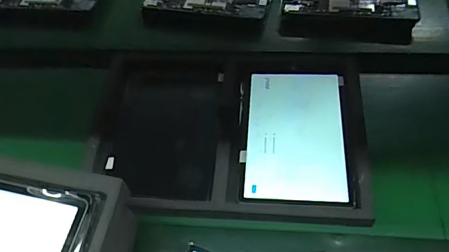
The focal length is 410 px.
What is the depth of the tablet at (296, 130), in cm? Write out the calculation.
Endpoints: (296, 74), (296, 201)
Real span: about 20.6 cm
Apparent span = 201 - 74 = 127 px
Depth = focal length * real span / apparent span = 410 * 20.6 / 127 = 66.5 cm
